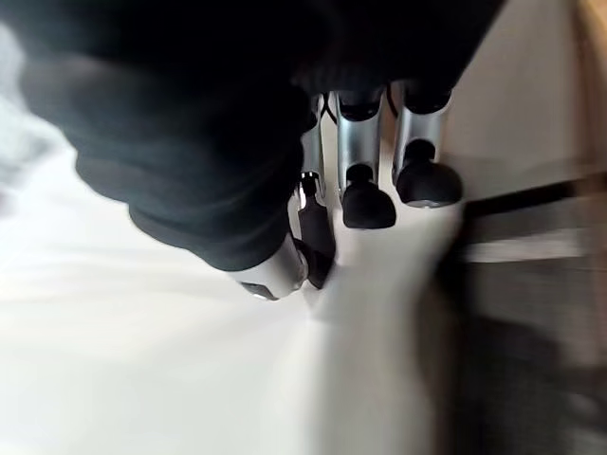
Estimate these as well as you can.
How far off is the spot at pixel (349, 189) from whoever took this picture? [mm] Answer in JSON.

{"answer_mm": 135}

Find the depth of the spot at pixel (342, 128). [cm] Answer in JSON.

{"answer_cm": 13.6}

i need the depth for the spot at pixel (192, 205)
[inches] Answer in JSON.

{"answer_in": 2.4}

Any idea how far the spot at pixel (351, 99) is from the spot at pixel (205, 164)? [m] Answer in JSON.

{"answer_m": 0.083}

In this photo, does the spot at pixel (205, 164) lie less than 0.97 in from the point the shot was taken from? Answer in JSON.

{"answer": false}

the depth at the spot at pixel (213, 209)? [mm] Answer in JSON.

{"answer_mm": 63}

